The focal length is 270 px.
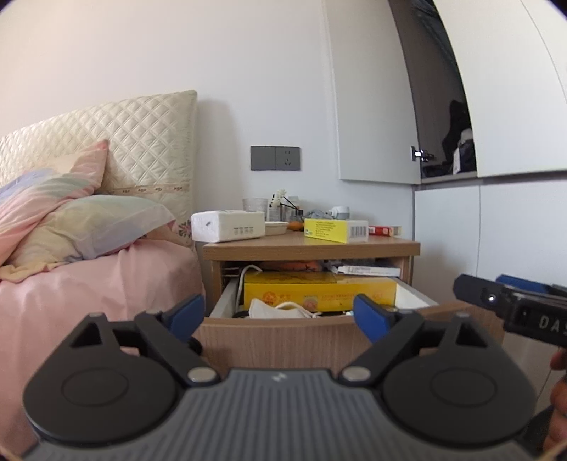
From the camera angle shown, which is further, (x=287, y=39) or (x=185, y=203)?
(x=287, y=39)

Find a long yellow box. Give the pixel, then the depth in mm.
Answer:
(319, 289), 433 mm

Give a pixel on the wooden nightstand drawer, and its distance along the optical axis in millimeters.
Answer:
(280,337), 203 millimeters

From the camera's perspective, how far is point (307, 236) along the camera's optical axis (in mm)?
594

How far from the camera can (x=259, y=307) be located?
364 mm

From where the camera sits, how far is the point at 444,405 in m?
0.041

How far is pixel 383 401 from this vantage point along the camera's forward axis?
49 millimetres

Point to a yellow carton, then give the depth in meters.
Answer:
(335, 229), 0.488 meters

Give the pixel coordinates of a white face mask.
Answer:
[280,308]

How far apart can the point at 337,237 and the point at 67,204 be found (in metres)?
0.532

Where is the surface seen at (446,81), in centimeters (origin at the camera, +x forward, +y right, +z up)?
(89.9, 78.5, 73.7)

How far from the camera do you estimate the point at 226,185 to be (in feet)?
2.882

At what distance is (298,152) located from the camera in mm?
900

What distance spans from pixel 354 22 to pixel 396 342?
128.2cm

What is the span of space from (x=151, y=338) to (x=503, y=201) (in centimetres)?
79.1

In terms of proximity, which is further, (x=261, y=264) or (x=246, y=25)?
(x=246, y=25)

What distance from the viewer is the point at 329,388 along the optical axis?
0.054 meters

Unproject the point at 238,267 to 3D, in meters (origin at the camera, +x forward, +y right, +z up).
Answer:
(0.512, -0.086, -0.062)

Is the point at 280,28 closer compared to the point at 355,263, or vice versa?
the point at 355,263

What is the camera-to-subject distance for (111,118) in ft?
2.228

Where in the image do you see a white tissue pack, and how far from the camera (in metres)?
(228, 225), 0.493 metres

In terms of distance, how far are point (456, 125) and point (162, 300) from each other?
1.228 metres
